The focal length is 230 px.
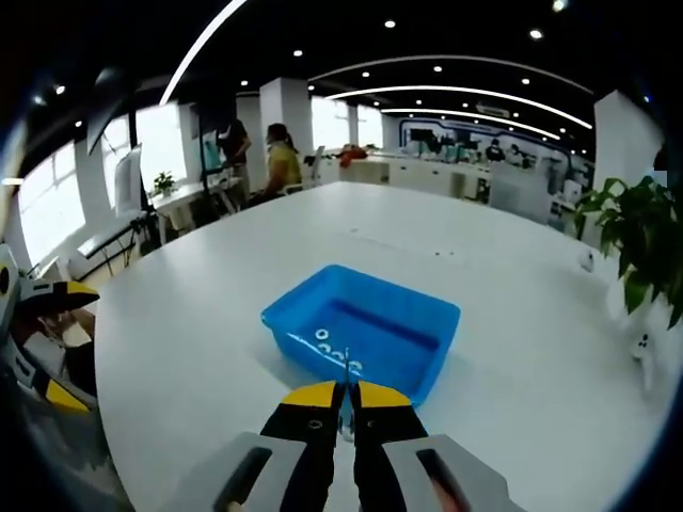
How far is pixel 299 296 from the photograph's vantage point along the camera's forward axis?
0.820ft

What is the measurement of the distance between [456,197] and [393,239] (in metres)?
2.589

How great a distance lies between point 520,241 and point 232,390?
686 mm

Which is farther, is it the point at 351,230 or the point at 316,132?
the point at 316,132

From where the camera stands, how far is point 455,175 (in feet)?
7.328

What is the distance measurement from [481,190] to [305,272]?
466.3cm

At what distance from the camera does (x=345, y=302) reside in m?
0.288

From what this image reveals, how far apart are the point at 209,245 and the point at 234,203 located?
1.991 meters

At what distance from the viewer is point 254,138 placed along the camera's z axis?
3.891 m

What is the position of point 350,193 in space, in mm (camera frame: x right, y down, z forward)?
(25, -314, 863)

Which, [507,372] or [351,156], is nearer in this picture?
[507,372]

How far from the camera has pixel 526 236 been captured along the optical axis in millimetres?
505

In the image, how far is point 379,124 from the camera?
5405 millimetres

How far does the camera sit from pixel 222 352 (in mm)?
227

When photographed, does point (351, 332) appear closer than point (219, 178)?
Yes

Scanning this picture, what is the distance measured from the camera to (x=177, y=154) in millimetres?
3027

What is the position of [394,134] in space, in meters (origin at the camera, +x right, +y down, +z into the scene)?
(1.385, -3.810, 5.326)

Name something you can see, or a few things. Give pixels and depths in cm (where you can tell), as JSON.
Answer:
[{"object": "tweezers", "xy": [347, 370]}, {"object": "blue container", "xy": [399, 291], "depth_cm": 24.0}]
